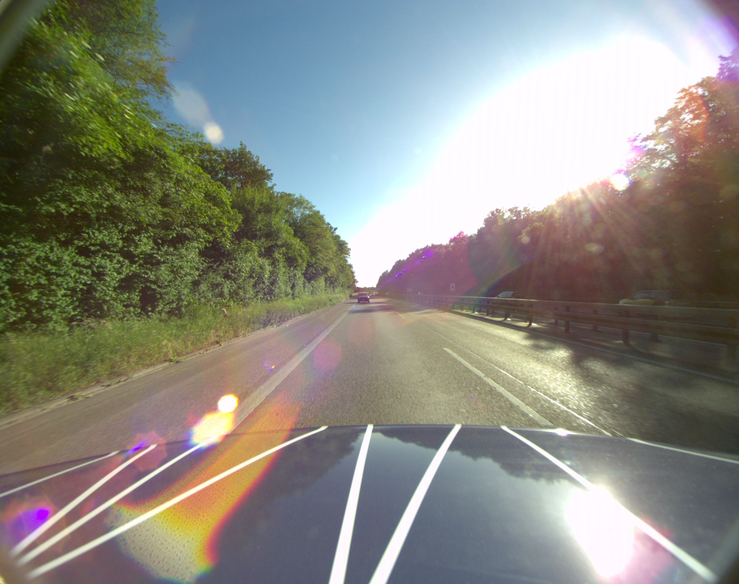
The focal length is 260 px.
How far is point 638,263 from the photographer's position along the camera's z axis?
80.7 ft

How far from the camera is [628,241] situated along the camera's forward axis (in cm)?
2379

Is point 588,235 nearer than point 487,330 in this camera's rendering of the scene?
No

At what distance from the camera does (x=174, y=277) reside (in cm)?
1062

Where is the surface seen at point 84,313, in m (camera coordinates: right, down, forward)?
(-8.18, 0.53, 7.41)

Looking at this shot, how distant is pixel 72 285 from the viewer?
7.08 m

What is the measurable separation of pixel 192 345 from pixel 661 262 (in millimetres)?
33653

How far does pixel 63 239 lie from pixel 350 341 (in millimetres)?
8473

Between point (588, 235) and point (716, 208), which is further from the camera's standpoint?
point (588, 235)

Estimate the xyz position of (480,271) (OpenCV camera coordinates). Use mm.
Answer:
(20684, -4413, 48952)

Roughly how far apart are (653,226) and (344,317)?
24.7m

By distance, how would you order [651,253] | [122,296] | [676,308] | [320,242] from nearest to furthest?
[122,296]
[676,308]
[651,253]
[320,242]

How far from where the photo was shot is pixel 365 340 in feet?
29.1

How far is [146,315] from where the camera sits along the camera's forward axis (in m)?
10.1

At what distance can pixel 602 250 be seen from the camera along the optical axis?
2458cm

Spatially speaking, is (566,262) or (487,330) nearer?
(487,330)

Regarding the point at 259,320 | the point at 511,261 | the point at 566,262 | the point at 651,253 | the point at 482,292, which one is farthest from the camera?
the point at 482,292

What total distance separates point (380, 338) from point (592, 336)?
25.3 feet

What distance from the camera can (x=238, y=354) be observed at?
7474 millimetres

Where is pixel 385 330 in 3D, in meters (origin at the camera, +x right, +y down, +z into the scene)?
(0.62, 1.54, 11.33)

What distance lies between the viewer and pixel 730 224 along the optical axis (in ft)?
47.0

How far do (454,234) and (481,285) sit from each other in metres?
16.8

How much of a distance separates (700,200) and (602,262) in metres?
8.83
